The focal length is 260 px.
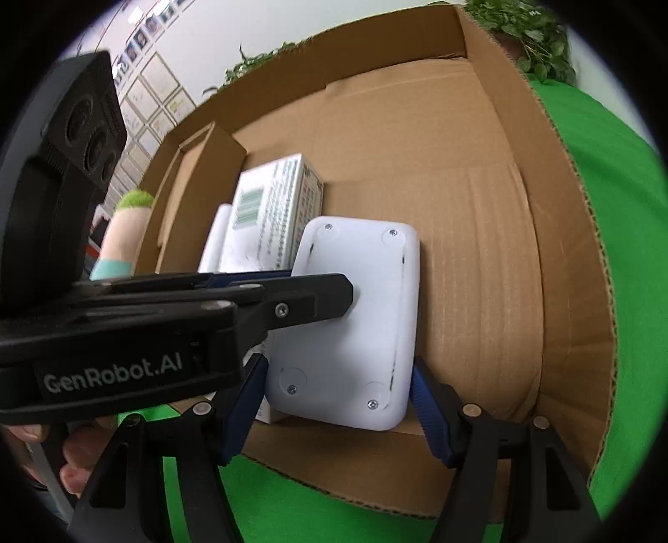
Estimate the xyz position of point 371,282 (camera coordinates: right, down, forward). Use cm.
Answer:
(1.7, -0.2, 12.5)

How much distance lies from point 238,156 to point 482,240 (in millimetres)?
276

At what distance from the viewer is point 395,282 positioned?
0.123 meters

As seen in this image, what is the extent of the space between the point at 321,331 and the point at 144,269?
0.804ft

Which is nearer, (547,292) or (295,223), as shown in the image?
(547,292)

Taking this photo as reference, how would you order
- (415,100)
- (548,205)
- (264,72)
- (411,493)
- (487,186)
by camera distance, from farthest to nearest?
1. (264,72)
2. (415,100)
3. (487,186)
4. (548,205)
5. (411,493)

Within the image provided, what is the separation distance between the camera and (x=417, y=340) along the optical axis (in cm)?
14.1

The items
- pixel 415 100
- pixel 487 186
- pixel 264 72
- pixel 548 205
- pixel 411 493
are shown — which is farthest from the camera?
pixel 264 72

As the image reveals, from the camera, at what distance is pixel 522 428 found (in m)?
0.062

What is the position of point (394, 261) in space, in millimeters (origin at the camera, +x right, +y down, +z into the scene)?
(30, -13, 127)

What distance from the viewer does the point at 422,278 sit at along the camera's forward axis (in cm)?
14.8

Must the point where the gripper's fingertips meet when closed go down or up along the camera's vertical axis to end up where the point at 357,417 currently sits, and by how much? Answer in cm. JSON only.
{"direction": "down", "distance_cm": 2.1}

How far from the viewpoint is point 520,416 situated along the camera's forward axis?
10.1cm

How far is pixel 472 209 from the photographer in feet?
0.465

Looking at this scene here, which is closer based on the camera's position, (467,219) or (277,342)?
(277,342)

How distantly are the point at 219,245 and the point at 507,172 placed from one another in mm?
231

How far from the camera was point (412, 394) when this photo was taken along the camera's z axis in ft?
0.362

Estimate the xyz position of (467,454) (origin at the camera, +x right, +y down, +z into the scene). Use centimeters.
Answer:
(3.7, 4.7, 5.3)

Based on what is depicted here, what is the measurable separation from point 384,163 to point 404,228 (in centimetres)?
7.9

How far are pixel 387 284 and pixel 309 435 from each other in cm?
9.5

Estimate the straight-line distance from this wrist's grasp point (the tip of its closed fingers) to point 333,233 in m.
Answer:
0.067

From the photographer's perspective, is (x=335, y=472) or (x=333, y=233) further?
(x=333, y=233)

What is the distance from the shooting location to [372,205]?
0.176 meters

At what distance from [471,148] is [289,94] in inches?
9.53

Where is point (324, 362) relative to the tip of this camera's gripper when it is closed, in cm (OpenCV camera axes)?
(-0.6, -0.2, -1.7)

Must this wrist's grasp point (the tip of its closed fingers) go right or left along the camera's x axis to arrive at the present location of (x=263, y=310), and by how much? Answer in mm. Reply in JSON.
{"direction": "left", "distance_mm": 25}

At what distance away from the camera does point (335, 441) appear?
4.81 inches
